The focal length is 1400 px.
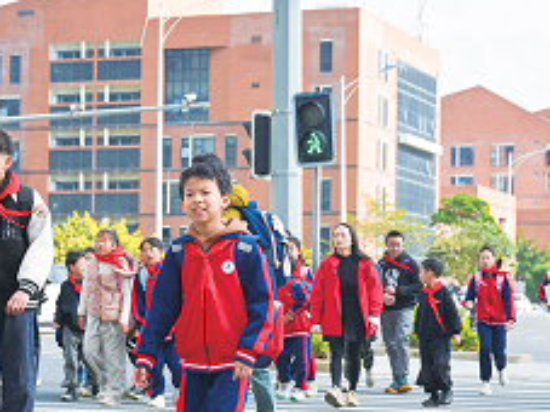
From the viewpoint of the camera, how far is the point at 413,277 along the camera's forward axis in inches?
644

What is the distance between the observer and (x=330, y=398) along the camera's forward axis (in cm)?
1416

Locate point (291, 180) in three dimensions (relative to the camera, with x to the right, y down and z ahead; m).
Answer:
(0.17, -0.26, 14.49)

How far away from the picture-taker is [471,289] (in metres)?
17.3

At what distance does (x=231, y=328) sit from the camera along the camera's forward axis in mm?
6959

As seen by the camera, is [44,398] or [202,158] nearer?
[202,158]

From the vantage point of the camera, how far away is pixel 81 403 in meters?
14.2

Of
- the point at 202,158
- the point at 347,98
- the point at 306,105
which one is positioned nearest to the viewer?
the point at 202,158

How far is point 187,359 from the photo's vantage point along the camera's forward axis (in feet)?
22.9

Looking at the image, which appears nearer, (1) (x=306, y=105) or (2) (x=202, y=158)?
(2) (x=202, y=158)

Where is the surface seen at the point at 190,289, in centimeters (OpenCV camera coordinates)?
(-43, 42, 708)

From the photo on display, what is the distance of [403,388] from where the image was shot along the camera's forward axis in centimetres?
1669

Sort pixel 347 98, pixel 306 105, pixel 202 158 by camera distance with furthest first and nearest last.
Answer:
pixel 347 98 > pixel 306 105 > pixel 202 158

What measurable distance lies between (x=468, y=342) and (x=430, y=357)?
941 centimetres

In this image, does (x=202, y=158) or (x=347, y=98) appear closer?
(x=202, y=158)

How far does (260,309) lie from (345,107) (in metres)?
73.9

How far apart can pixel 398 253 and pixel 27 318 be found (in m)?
8.47

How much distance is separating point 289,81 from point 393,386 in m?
4.20

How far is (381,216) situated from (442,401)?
5799 cm

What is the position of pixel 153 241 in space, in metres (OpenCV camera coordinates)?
(-1.29, 0.37, 14.84)

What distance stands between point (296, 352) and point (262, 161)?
2041 millimetres

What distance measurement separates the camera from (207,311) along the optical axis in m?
6.95

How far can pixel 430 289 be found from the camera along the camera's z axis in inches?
612
